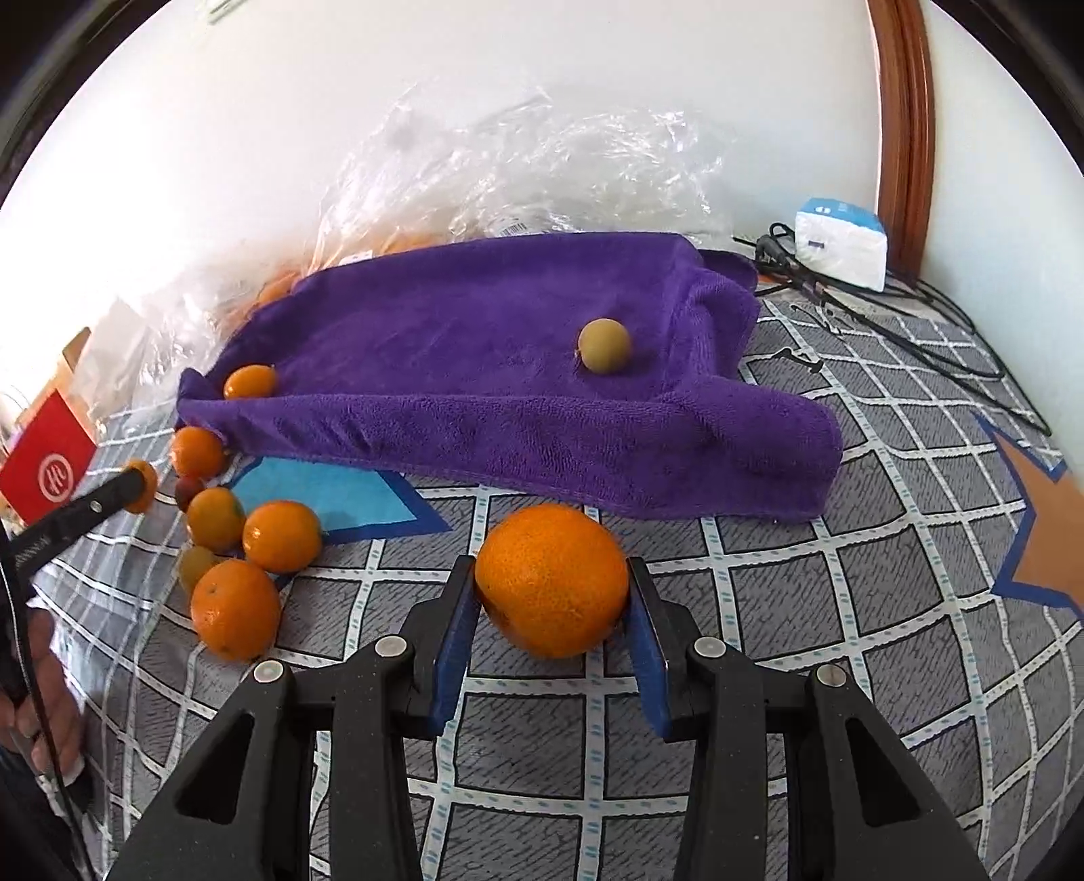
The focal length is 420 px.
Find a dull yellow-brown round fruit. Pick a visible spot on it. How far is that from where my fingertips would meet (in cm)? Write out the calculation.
Where the fingertips would meet: pixel (553, 576), depth: about 12.9 cm
Dull yellow-brown round fruit: pixel (603, 347), depth: about 19.1 cm
Ahead = object depth - fingertip depth = 19.1 - 12.9 = 6.2 cm
Right of the fingertips: about 2.4 cm
Down from the fingertips: about -9.1 cm
Straight-line distance = sqrt(ahead^2 + right^2 + down^2) = sqrt(6.2^2 + 2.4^2 + (-9.1)^2) = 11.3 cm
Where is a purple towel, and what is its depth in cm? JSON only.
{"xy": [434, 359], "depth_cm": 23.6}
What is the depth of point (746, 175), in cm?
34.9
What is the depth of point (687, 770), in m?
0.087
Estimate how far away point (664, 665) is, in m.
0.070
